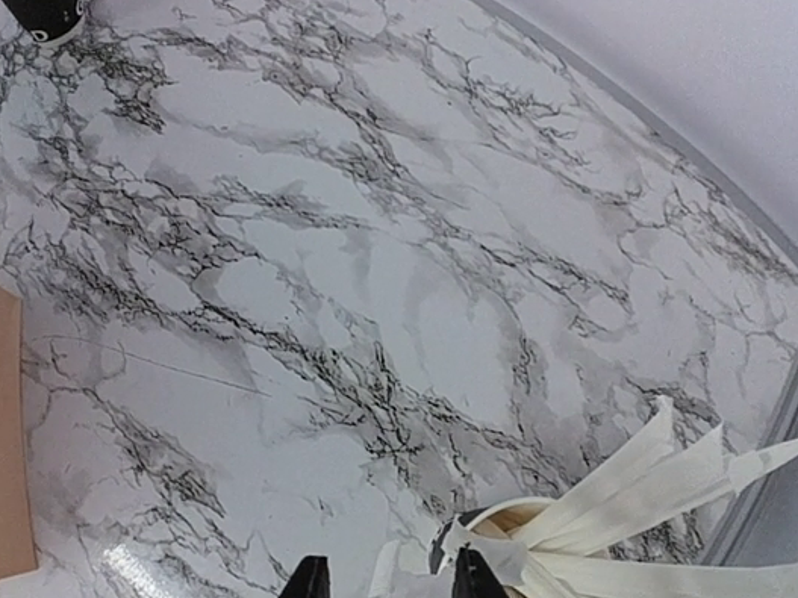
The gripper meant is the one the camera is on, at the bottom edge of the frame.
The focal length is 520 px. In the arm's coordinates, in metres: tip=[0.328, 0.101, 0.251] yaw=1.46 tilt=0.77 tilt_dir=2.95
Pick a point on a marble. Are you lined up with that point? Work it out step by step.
Marble: pixel (359, 273)
Going straight down, the gripper lands at: (357, 509)
Error right in the picture: about 0.001 m
Error up in the picture: about 0.162 m
Picture right, in the arm's axes = (cos(yaw), sin(yaw)) = (cos(1.46), sin(1.46)) = (0.111, 0.994)
Picture up, in the arm's axes = (-sin(yaw), cos(yaw)) = (-0.994, 0.111)
Move = error right * picture right + error up * picture up = 0.001 * (0.111, 0.994) + 0.162 * (-0.994, 0.111) = (-0.161, 0.019) m
New position = tip + move = (0.328, 0.101) + (-0.161, 0.019) = (0.167, 0.120) m
Distance to move = sqrt((-0.161)^2 + 0.019^2) = 0.162 m
Lined up (within 0.02 m)? 0.162 >= 0.02, so no
